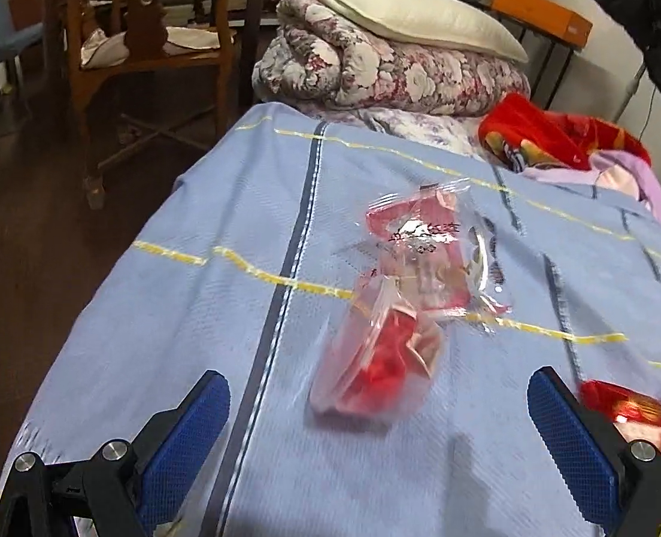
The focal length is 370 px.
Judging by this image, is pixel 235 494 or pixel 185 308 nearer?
pixel 235 494

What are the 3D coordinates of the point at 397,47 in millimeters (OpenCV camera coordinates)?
(145, -529, 758)

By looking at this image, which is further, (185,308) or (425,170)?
(425,170)

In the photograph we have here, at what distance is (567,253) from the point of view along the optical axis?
238 mm

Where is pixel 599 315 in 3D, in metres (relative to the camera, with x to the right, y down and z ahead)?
(0.170, 0.030, 0.189)

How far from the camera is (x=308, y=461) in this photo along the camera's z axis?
12.8 cm

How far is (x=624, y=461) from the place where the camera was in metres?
0.054

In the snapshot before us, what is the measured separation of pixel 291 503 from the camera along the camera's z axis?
11.6cm

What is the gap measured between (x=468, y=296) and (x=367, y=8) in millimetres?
833

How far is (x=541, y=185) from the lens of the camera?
309 mm

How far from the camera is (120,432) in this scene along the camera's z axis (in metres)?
0.123

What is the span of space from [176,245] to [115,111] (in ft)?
4.186

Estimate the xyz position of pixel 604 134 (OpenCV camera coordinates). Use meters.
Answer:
(0.683, -0.349, 0.701)

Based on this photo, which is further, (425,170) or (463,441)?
(425,170)

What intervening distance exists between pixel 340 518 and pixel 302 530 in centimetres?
1.5

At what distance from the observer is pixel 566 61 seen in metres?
1.105

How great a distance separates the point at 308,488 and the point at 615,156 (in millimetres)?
722

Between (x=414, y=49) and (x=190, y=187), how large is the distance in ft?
2.581

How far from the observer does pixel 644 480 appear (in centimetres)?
4.5

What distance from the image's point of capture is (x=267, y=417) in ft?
0.457

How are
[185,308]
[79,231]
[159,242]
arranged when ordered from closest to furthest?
[185,308]
[159,242]
[79,231]

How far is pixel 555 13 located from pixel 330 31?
0.832 metres

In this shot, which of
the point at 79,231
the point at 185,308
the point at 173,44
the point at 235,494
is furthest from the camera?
the point at 79,231
